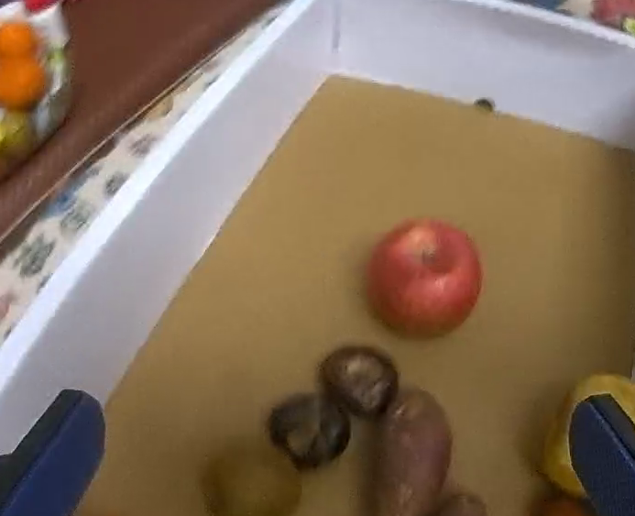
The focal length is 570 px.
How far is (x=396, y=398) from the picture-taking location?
30.5 cm

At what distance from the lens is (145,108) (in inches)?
26.68

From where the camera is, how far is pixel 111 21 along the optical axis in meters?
0.764

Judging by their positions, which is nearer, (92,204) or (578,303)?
(578,303)

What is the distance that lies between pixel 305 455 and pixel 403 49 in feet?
1.126

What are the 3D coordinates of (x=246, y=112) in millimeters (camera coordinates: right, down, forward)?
(-49, -99, 374)

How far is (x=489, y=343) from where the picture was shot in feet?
1.095

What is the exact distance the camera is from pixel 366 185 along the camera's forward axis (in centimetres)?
41.7

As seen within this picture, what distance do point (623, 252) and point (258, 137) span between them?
11.07 inches

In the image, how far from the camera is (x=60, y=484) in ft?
0.284

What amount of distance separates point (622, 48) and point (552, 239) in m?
0.165

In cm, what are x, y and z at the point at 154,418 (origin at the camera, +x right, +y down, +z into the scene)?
(-9.5, 9.3, 31.0)

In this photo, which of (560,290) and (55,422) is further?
(560,290)

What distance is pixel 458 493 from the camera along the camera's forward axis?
27.9cm

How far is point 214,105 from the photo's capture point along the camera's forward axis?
0.335m

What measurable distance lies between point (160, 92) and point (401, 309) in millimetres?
518

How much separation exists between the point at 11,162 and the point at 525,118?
0.521 meters

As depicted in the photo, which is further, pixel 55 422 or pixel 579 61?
pixel 579 61

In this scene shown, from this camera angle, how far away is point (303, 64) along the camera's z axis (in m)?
0.443

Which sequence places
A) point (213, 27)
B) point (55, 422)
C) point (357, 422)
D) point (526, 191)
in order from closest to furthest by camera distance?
point (55, 422) → point (357, 422) → point (526, 191) → point (213, 27)

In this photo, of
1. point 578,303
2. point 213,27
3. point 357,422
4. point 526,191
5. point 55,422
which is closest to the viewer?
point 55,422

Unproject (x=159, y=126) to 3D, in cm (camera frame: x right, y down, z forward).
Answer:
(-13.9, -11.5, 47.6)
